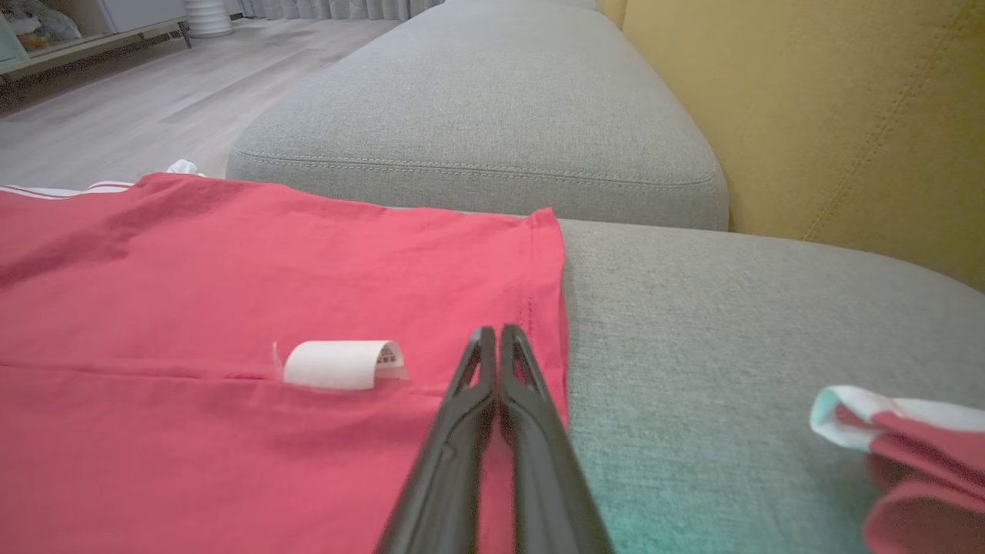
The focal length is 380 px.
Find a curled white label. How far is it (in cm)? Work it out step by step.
Location: (339, 363)
Opposite edges: (283, 366), (404, 365)
Apparent size = √((404 - 283)² + (366 - 365)²) = 121 px
True size ≈ 3.5 cm
Depth = focal length × true size / apparent size = 380 × 3.5 / 121 = 11.0 cm
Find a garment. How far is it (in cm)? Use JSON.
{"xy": [192, 268], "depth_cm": 16.1}
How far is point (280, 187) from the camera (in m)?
0.220
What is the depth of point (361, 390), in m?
0.111
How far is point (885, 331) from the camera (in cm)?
16.9
